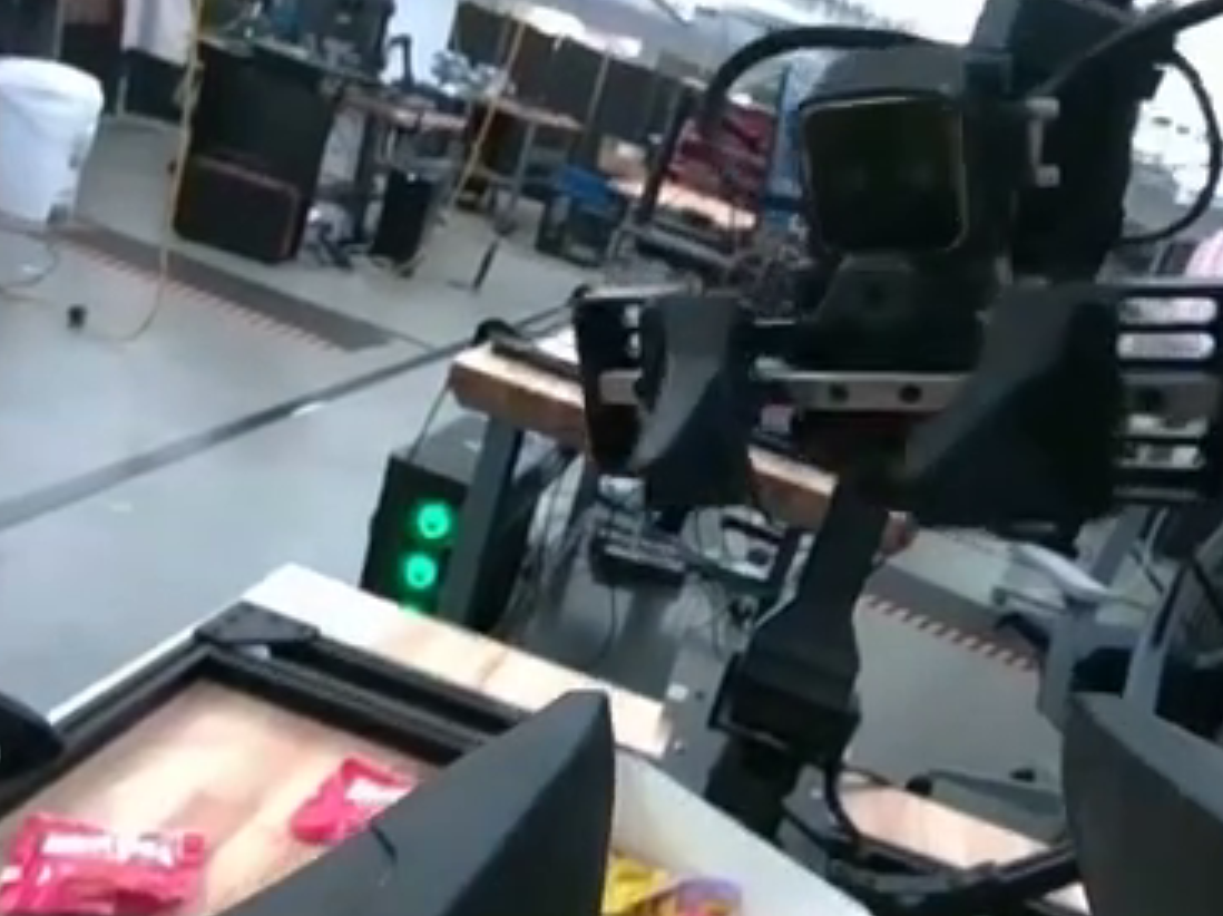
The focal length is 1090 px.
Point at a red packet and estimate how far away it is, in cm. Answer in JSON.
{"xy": [339, 804], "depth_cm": 62.9}
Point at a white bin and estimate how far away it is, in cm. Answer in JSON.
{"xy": [51, 98], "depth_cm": 452.1}
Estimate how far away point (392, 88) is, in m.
5.307
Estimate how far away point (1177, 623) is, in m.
2.121
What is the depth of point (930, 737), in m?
2.877
